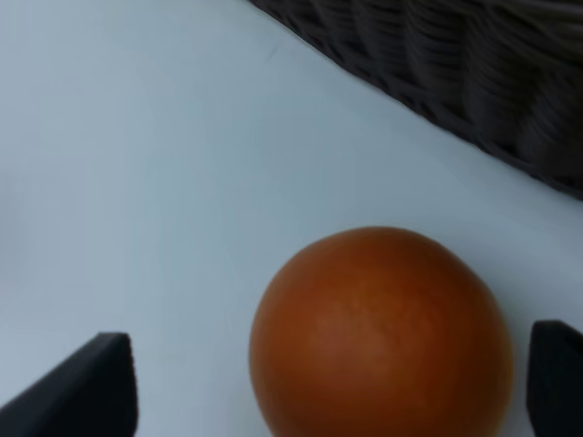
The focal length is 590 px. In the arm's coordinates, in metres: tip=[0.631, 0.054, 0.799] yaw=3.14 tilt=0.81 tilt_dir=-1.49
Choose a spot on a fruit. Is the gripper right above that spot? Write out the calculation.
Fruit: pixel (379, 331)
Spot straight below the gripper: (326, 361)
Error right in the image ≈ 0.012 m
Error up in the image ≈ 0.005 m
Image right, in the arm's axes = (cos(yaw), sin(yaw)) = (cos(3.14), sin(3.14)) = (-1.000, 0.002)
Image up, in the arm's axes = (-sin(yaw), cos(yaw)) = (-0.002, -1.000)
Move = error right × image right + error up × image up = 0.012 × (-1.000, 0.002) + 0.005 × (-0.002, -1.000) = (-0.012, -0.005) m
Goal = tip + move = (0.631, 0.054) + (-0.012, -0.005) = (0.619, 0.049) m
Length of the move = √((-0.012)² + (-0.005)²) = 0.013 m
Lined up (within 0.02 m)? 0.013 < 0.02, so yes
